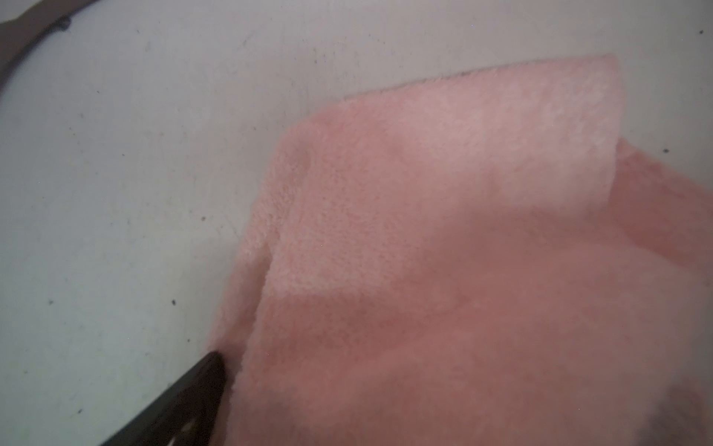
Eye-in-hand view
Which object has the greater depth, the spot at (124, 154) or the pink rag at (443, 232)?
The spot at (124, 154) is the more distant one.
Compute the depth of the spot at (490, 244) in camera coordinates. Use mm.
Approximately 95 mm.
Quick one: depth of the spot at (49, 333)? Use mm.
Somewhere near 104 mm.
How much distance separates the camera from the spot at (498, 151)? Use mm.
It's 101 mm away.
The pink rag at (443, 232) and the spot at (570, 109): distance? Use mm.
Straight line: 72 mm.
